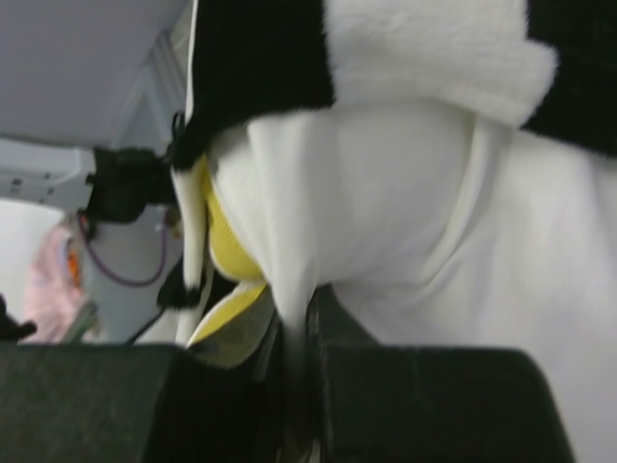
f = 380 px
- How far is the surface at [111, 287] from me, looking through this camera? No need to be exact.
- From the lens, the surface at [111, 287] is about 785 millimetres away.
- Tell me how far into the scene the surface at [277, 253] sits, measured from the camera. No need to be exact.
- The camera sees the surface at [277, 253] at a depth of 112 millimetres.
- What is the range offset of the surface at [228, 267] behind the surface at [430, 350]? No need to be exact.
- Relative to the surface at [430, 350], the surface at [228, 267] is further back by 104 millimetres.
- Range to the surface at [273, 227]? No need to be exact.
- The estimated depth of the surface at [273, 227] from the camera is 112 millimetres.
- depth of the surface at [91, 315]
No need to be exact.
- The z-distance from the camera to the surface at [91, 315] is 844 millimetres.
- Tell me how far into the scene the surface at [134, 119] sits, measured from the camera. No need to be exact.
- The surface at [134, 119] has a depth from the camera of 711 millimetres.
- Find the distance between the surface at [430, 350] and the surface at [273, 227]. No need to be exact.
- The surface at [273, 227] lies at a distance from the surface at [430, 350] of about 83 millimetres.
